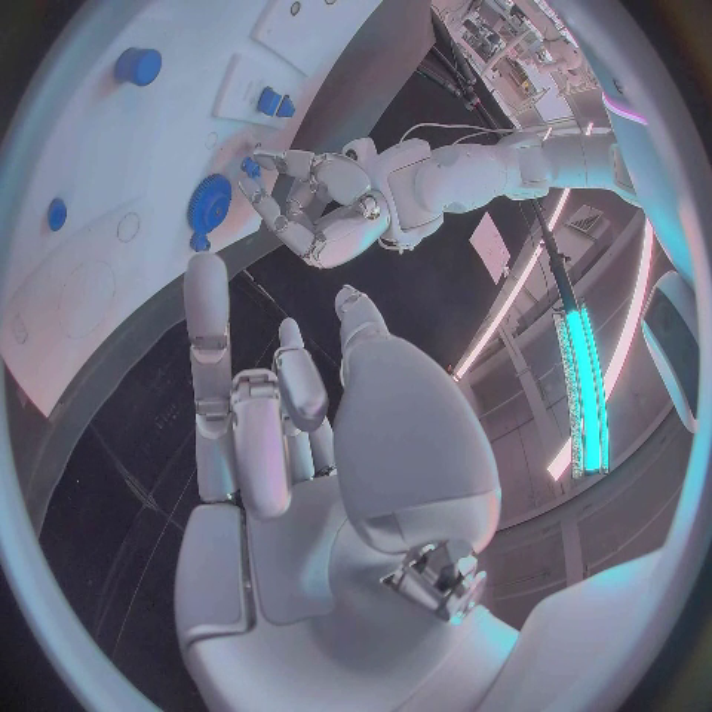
**Quick one: depth of point column 433, row 242 (centimeters)? Answer in a sentence.**
It's about 89.4 cm away.

**What depth does the camera see point column 337, row 390 at (centimeters)? Tell me briefly.**
100.1 cm from the camera.

**With point column 497, row 270 as zero, what's the depth of point column 512, row 318 (centimeters)? Tell me briefly.**
119.4 cm, approximately.

**What's the depth of point column 460, row 273 in this frame (centimeters)? Tell me briefly.**
Looks like 94.7 cm.

